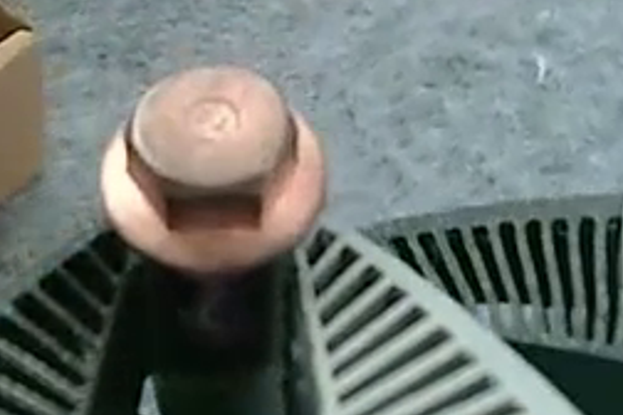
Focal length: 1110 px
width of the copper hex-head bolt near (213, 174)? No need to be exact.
19 millimeters.

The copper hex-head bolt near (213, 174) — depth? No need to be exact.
102 millimeters.

